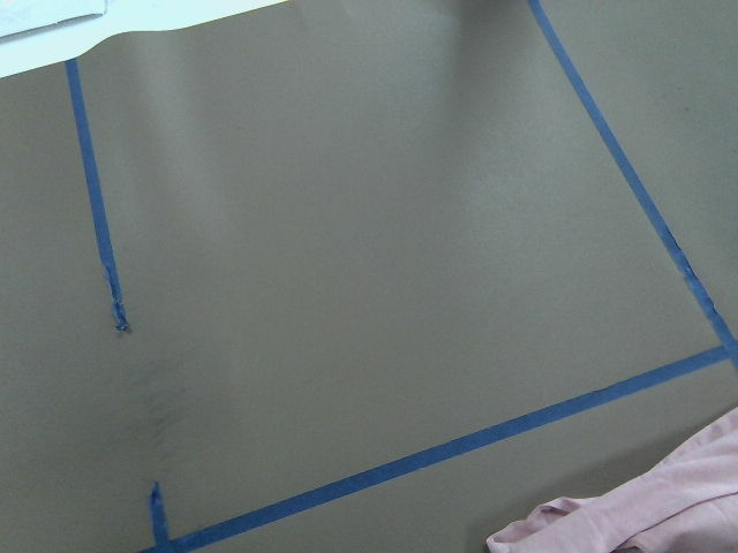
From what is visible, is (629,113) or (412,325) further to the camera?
(629,113)

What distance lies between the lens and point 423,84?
444mm

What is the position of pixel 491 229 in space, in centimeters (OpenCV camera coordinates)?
(9.1, -3.7, 40.0)

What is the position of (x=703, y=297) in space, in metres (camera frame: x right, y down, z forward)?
(0.238, 0.013, 0.381)

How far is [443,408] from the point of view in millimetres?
358

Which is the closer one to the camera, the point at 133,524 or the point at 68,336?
the point at 133,524

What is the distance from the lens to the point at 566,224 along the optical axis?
0.401m

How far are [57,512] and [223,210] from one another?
0.757 feet

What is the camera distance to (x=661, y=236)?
0.397 meters

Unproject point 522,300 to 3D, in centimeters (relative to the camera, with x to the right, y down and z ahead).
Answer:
(10.9, 1.5, 38.2)

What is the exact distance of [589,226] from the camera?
40.0cm

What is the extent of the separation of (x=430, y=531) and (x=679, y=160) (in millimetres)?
333

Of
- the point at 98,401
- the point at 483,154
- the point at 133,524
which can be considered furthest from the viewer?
the point at 483,154

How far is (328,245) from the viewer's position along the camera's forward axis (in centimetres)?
39.8

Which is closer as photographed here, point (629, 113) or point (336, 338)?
point (336, 338)

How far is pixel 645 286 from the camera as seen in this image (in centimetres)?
38.4

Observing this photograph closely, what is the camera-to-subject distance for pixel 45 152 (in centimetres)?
42.9

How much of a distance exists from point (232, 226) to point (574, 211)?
258mm

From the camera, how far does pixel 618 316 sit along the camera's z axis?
1.238 feet

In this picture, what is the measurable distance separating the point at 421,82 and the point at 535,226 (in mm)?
155

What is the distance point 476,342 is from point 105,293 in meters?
0.269

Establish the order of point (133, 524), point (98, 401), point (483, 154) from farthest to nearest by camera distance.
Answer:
point (483, 154) → point (98, 401) → point (133, 524)

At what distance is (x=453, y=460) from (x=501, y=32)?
1.158 ft
